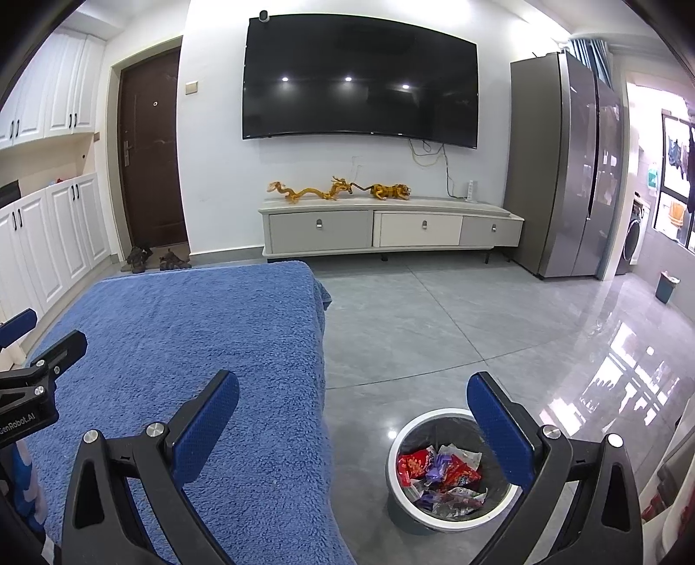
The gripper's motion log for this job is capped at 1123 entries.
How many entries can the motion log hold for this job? 1123 entries
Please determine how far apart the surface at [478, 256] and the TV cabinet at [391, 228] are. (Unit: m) roughly 0.852 m
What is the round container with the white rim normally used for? It is normally used for collecting rubbish.
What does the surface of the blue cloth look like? It looks fluffy and slightly nubby, like a towel or plush blanket.
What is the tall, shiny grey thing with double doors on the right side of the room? A fridge
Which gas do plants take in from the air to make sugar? Carbon dioxide
